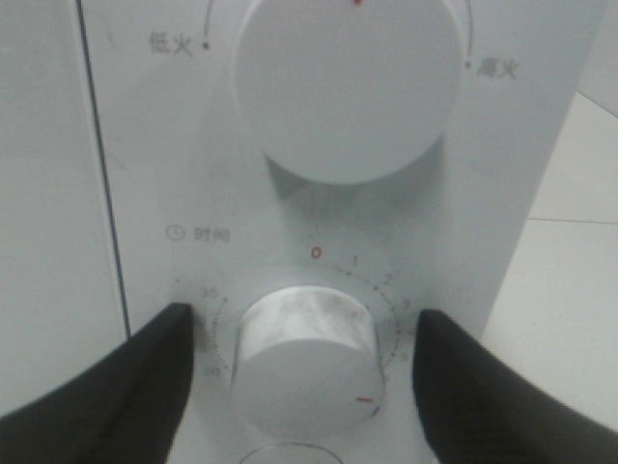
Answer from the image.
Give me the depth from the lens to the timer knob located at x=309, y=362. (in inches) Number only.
4.3
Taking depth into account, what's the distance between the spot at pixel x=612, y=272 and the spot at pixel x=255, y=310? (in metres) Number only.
0.322
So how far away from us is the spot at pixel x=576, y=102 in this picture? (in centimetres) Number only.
68.6
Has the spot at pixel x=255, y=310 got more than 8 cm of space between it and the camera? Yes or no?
yes
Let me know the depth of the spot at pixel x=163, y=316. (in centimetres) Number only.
10.3
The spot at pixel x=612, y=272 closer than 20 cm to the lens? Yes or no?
no
